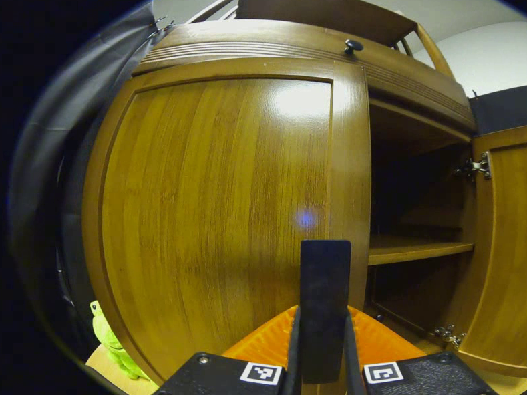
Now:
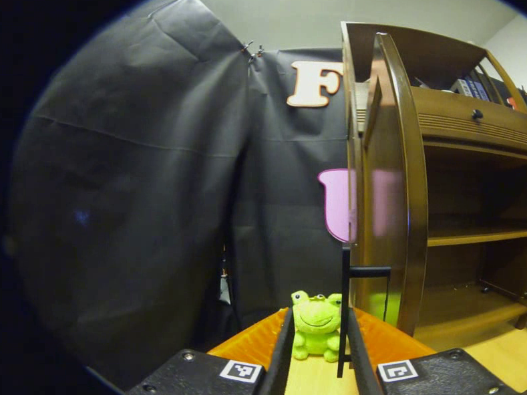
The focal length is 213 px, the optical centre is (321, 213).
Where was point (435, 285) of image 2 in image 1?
hidden
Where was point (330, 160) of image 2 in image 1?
hidden
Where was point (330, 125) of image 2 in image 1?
hidden
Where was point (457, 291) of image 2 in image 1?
hidden
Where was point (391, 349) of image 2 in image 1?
on the gripper
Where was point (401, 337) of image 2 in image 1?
on the gripper
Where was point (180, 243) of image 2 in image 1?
out of view
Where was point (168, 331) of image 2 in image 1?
out of view
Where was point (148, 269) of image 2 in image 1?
out of view
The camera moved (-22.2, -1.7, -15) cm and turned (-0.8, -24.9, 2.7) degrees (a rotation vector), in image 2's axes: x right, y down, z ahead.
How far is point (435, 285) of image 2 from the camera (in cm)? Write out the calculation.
In image 1: hidden, so can't triangulate
Depth ≈ 66.5 cm
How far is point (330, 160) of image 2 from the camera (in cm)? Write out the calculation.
In image 1: hidden, so can't triangulate
Depth ≈ 70.5 cm
